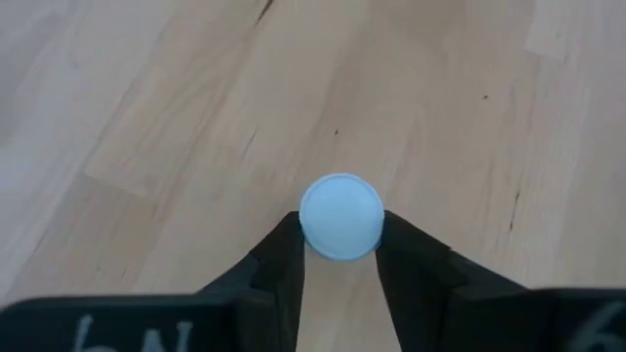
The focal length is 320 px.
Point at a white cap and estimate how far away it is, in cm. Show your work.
Location: (342, 210)
Edges: (341, 173), (341, 259)
Apparent size = 259 - 173 = 86 px
Physical size ≈ 2.6 cm
Depth = focal length · physical size / apparent size = 320 · 2.6 / 86 = 9.7 cm
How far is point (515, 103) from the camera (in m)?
0.177
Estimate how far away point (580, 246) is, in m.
0.164
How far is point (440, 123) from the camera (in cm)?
17.1
